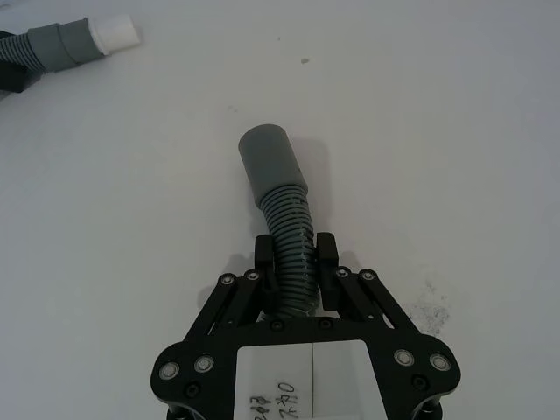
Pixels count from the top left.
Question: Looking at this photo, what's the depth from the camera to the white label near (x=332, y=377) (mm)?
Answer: 100 mm

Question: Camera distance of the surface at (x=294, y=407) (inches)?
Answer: 3.7 in

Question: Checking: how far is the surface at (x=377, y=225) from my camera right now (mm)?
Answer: 170 mm

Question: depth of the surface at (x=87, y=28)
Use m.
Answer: 0.209 m

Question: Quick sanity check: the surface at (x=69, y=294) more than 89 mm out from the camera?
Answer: yes

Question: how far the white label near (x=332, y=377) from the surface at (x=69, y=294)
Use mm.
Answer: 137 mm

